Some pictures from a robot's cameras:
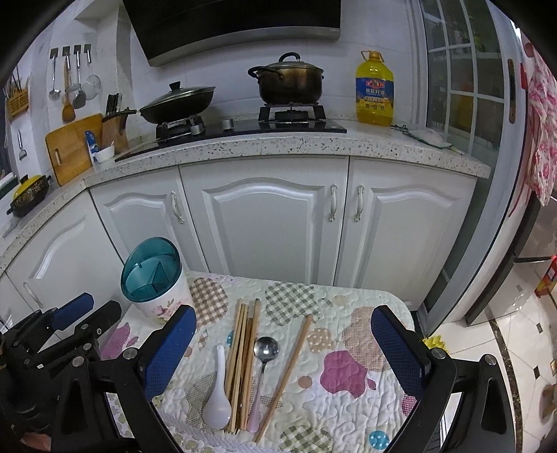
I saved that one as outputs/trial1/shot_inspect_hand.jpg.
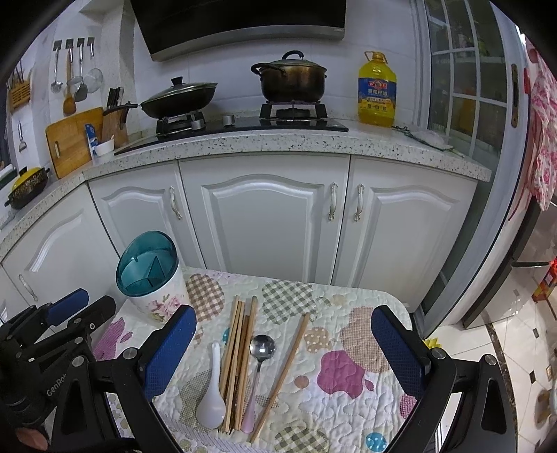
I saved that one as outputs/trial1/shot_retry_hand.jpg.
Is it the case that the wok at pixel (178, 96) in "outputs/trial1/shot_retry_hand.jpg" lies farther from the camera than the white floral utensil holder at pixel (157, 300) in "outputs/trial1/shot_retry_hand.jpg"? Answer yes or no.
Yes.
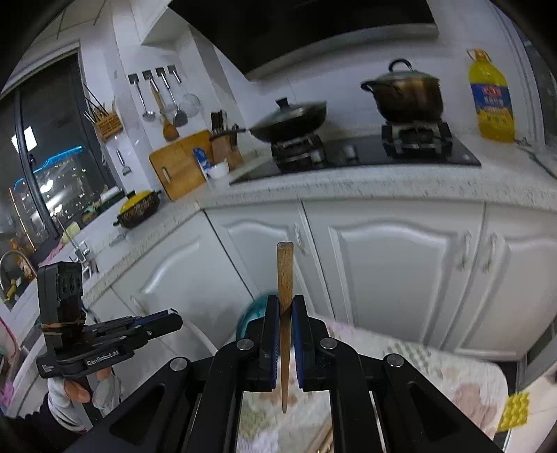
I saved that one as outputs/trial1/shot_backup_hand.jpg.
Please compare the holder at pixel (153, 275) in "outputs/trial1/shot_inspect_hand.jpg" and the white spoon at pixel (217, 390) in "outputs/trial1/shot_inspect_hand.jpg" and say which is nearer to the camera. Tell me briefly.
The white spoon.
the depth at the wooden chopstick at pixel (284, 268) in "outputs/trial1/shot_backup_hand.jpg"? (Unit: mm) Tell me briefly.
I'd estimate 120 mm.
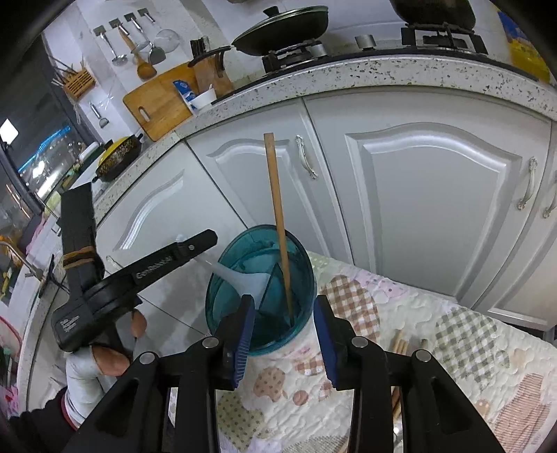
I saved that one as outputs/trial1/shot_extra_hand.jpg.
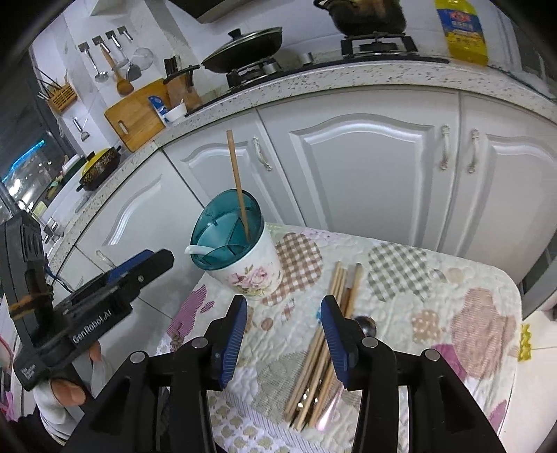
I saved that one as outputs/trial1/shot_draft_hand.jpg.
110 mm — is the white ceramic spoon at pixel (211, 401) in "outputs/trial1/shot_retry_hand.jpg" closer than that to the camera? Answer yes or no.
No.
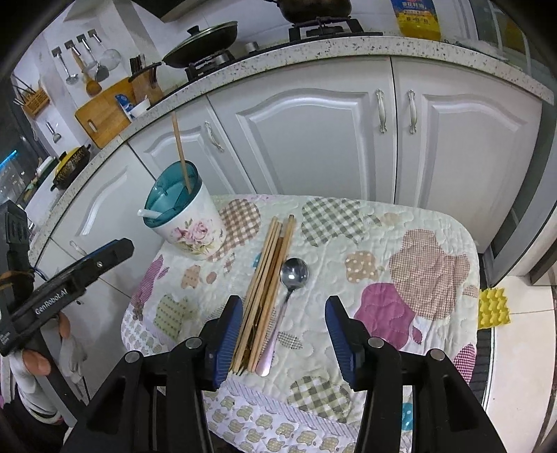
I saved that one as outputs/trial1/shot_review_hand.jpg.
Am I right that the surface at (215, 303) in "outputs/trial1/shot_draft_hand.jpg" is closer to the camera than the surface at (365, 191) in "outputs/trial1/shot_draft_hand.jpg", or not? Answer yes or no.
Yes.
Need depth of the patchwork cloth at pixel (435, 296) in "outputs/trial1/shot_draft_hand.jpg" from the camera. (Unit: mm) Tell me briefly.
Around 238 mm.
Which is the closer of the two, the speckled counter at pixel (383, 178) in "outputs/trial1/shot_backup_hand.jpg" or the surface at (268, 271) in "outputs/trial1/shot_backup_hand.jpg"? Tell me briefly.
The nearer one is the speckled counter at pixel (383, 178) in "outputs/trial1/shot_backup_hand.jpg".
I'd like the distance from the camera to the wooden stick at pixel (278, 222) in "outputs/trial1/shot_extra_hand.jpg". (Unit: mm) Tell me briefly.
It's roughly 192 mm from the lens.
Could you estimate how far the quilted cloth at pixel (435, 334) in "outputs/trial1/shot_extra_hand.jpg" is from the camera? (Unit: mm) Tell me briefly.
The quilted cloth at pixel (435, 334) in "outputs/trial1/shot_extra_hand.jpg" sits about 196 mm away.
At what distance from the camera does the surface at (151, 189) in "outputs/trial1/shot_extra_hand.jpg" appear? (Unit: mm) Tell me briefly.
It's about 543 mm away.
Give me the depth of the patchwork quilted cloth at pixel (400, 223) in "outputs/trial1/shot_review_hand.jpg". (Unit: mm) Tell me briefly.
Looks like 283 mm.
